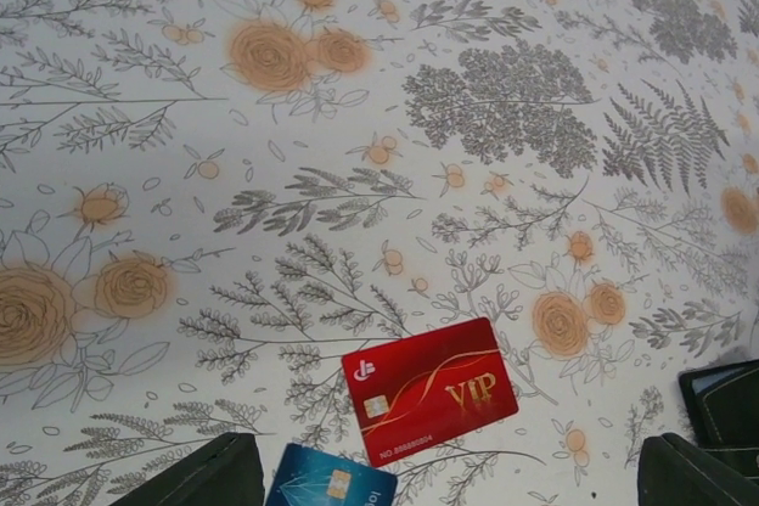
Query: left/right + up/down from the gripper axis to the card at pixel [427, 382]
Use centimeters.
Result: 1.1 left, then 9.0 down
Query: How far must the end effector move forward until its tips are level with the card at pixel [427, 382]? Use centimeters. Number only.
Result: 14.3
